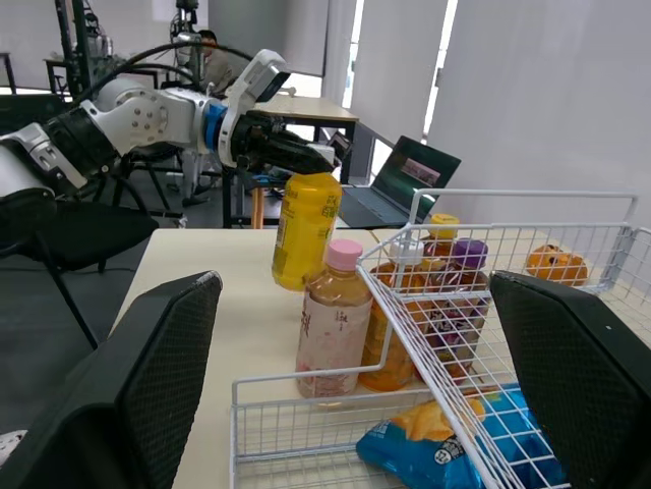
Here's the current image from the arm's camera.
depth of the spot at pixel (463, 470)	9.0 inches
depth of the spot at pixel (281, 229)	16.7 inches
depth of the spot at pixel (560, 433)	2.9 inches
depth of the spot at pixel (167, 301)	2.9 inches
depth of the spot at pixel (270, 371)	16.3 inches
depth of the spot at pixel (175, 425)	2.8 inches
